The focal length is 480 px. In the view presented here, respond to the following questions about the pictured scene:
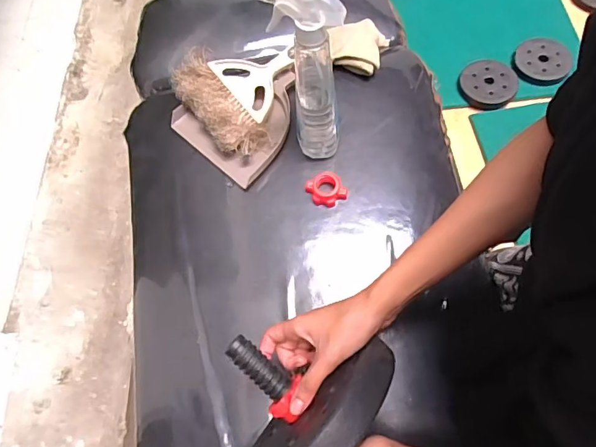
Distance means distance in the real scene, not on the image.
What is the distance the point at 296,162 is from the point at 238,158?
7.4cm

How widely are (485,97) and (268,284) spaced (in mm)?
1071

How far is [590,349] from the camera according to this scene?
349 mm

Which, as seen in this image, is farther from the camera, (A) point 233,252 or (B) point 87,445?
(B) point 87,445

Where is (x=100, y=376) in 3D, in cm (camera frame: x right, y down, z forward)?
(-43.9, 33.9, 114.5)

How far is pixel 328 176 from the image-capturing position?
1.929 feet

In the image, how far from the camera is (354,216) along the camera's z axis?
0.58m

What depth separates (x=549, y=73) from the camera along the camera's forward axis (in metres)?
1.35

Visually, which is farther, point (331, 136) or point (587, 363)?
point (331, 136)

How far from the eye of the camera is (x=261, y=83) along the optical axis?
0.64 m

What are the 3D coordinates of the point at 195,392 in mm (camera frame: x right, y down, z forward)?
(-112, 185, 558)

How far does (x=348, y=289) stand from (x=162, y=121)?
35.7 cm

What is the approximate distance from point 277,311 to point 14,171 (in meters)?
1.53

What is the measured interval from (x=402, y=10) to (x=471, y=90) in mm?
417

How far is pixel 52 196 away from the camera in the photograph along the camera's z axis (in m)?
1.36

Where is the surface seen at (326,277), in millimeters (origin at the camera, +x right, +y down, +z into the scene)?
(34, 61, 568)

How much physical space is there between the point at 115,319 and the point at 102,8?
1100mm

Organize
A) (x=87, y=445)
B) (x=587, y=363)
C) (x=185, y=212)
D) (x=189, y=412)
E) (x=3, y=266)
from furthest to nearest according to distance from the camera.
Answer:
(x=3, y=266), (x=87, y=445), (x=185, y=212), (x=189, y=412), (x=587, y=363)

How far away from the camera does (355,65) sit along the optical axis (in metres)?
0.65

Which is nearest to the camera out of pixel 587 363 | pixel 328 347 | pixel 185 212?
pixel 587 363

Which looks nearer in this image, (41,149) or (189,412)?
(189,412)

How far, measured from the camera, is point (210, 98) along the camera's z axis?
631 millimetres

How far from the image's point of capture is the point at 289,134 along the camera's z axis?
63.2 cm
